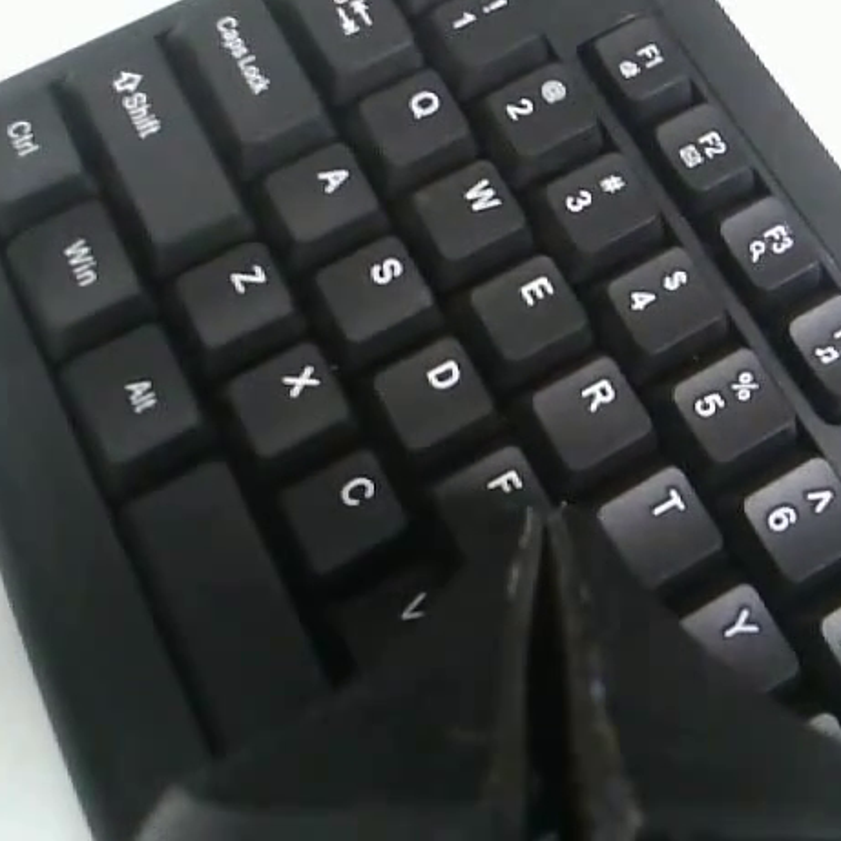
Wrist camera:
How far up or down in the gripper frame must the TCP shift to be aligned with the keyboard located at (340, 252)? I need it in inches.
up by 1.6
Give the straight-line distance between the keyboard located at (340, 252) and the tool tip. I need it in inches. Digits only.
2.5
